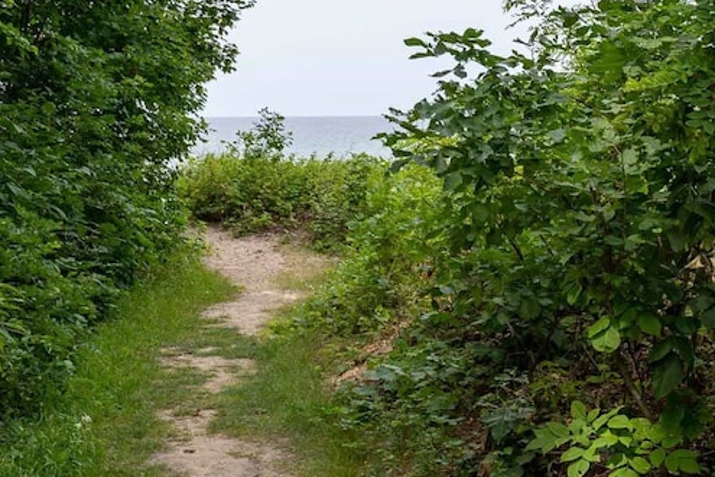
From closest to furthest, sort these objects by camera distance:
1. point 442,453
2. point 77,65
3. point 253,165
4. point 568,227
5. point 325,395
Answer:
point 568,227 → point 442,453 → point 325,395 → point 77,65 → point 253,165

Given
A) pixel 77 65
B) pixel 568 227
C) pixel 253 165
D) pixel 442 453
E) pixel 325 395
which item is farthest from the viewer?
pixel 253 165

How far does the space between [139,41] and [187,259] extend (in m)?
3.40

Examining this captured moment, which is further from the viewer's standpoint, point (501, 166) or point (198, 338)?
point (198, 338)

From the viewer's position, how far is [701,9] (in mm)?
3162

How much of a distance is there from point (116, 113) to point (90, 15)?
1327mm

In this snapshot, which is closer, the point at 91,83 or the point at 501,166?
the point at 501,166

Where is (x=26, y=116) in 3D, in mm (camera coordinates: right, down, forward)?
(-2984, -1124, 8412)

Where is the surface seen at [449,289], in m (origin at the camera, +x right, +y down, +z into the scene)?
(0.60, 0.32, 6.03)

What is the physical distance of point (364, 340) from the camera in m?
8.71

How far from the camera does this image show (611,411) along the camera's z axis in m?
4.14

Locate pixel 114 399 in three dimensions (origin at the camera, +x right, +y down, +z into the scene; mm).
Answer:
(-1867, 1212, 7465)

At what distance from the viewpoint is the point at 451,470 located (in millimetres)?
5551

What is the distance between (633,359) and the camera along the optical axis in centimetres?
467

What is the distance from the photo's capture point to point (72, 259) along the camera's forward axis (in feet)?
28.7

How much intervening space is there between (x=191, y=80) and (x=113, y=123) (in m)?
1.83

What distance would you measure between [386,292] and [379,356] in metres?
1.22

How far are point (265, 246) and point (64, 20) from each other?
6.96m

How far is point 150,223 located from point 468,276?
18.3 feet

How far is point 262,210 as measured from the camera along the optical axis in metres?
17.3

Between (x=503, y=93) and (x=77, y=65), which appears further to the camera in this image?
(x=77, y=65)

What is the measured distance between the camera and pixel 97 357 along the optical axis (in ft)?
27.2

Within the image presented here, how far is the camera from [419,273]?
896 cm
